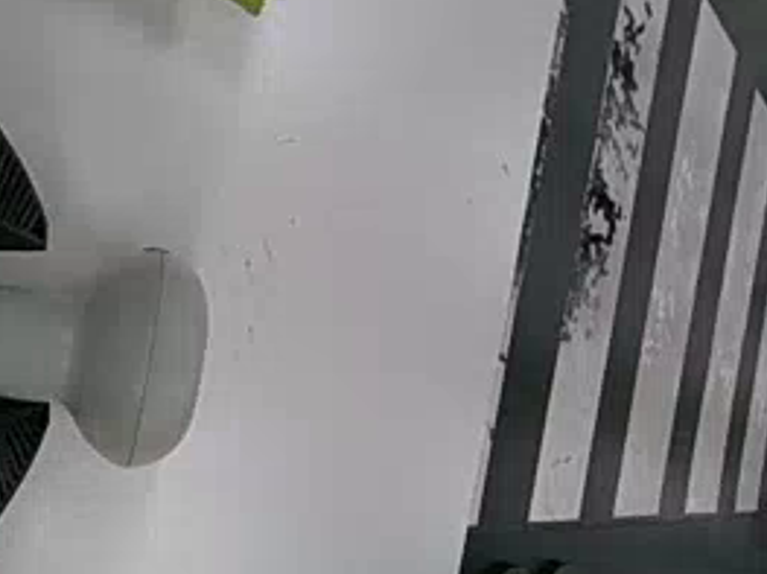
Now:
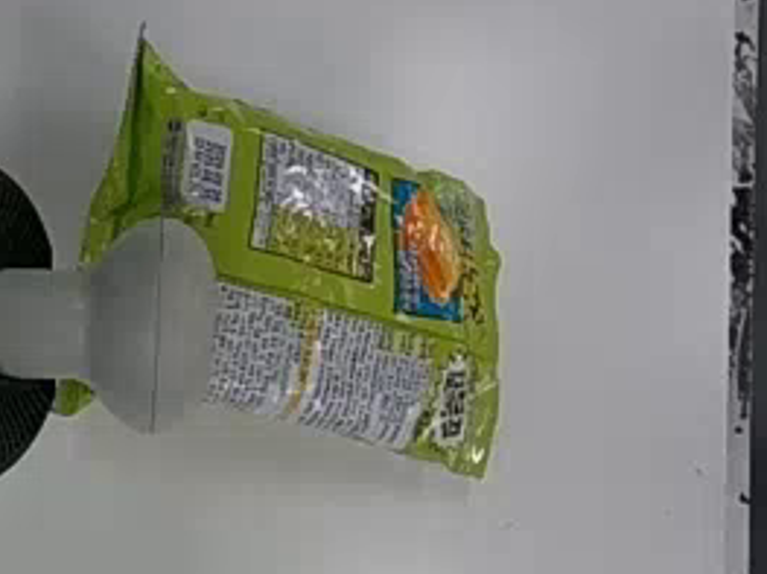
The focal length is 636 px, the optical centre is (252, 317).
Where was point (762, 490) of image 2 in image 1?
[517, 353]
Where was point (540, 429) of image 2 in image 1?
[346, 39]
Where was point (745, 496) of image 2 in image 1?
[503, 356]
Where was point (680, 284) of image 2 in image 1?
out of view
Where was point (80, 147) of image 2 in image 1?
out of view
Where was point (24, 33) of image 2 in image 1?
out of view
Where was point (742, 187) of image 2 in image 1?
[548, 74]
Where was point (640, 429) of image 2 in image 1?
[457, 95]
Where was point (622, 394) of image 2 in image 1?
[444, 44]
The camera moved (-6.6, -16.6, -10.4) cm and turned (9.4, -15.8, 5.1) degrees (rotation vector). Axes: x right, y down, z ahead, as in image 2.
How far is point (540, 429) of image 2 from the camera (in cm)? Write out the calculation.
In image 1: (346, 39)
Lens distortion: small
With the camera's turn undone = (346, 39) rotated by (-9.4, 15.8, -5.1) degrees = (504, 125)
Parallax in y = 125 - 429 = -304 px
Pixels from centre = 125 - 317 = -192 px
Depth = (focal length * move down - pixels from centre * move ahead) / parallax = (636 * (-16.6) - (-192) * (-10.4)) / (-304) = (-10557.6 - 1996.8) / (-304) = -12554.4 / (-304) = 41.3 cm
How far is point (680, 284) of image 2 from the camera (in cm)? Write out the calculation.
In image 1: out of view, so can't triangulate
Depth ≈ 48.1 cm
